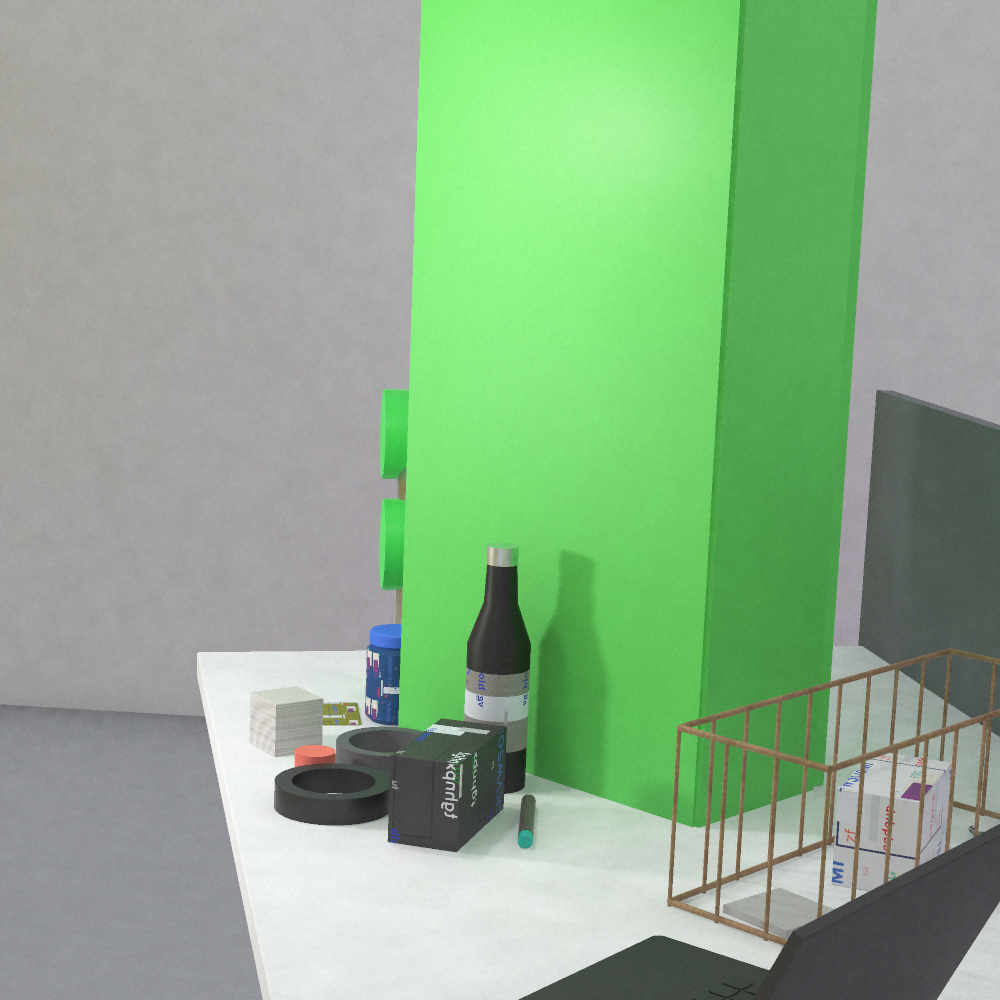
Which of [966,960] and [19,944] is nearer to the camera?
[966,960]

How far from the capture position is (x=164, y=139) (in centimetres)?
518.2

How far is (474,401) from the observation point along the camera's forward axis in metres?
1.982

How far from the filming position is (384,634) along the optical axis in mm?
2109

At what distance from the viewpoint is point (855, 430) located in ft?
16.981

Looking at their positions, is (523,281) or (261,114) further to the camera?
(261,114)

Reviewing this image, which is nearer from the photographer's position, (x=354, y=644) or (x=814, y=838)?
(x=814, y=838)

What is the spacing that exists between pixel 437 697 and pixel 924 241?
131.31 inches

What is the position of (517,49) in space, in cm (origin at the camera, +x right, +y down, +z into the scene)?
(1.6, -41.9, 189.9)

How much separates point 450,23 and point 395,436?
0.473 m

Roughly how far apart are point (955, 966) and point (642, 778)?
20.55 inches

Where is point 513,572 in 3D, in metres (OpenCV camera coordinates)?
(0.013, 0.067, 1.895)

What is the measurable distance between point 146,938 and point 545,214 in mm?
2410

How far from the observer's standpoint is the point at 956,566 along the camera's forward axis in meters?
2.281

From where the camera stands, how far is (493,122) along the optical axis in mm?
1929

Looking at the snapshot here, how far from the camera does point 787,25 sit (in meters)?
1.760

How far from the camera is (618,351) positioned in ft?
6.061

